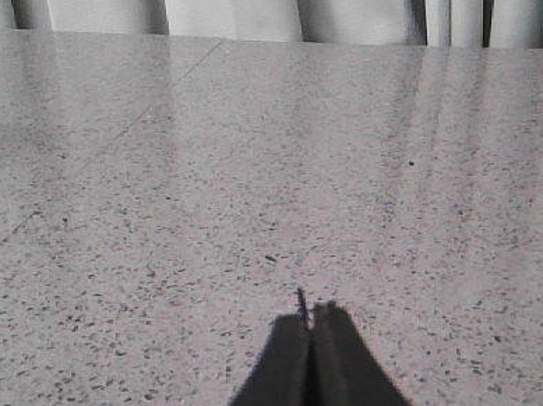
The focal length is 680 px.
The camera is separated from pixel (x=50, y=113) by 46.8 cm.
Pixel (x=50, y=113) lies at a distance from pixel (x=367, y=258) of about 27.0 cm.
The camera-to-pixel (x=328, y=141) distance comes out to 41.3 cm.
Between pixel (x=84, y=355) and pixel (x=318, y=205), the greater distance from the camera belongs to pixel (x=318, y=205).
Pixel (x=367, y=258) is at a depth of 29.4 cm.
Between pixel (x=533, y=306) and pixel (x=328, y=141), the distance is 18.4 cm.
